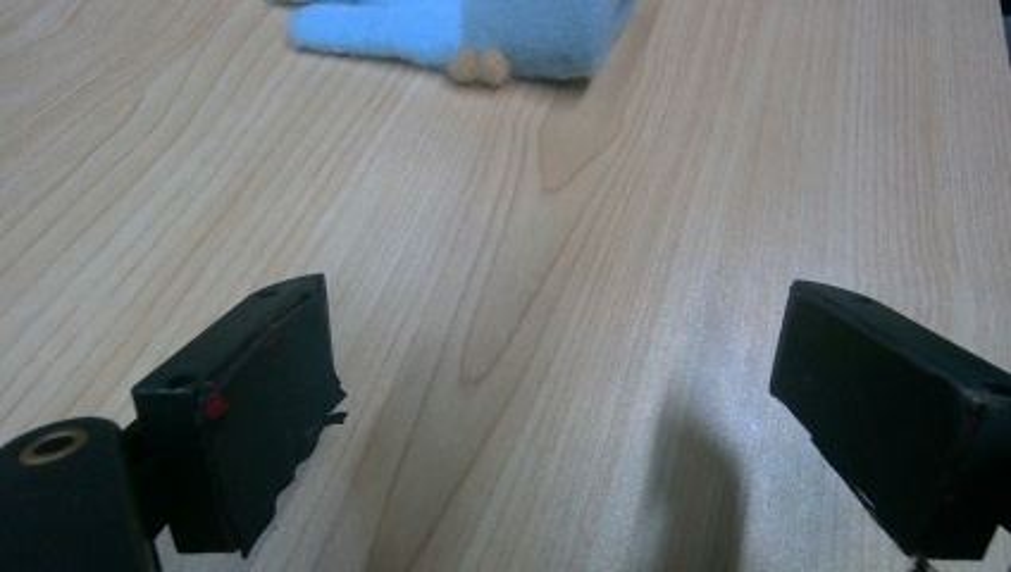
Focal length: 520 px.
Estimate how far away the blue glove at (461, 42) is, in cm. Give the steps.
Real span ≈ 10.3 cm
Opposite edges: (292, 42), (611, 42)
Span in pixels = 611 - 292 = 319 px
Distance from the camera = focal length · real span / span in pixels = 520 · 10.3 / 319 = 16.8 cm
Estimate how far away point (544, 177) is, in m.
0.145
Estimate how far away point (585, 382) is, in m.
0.115
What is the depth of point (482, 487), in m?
0.104
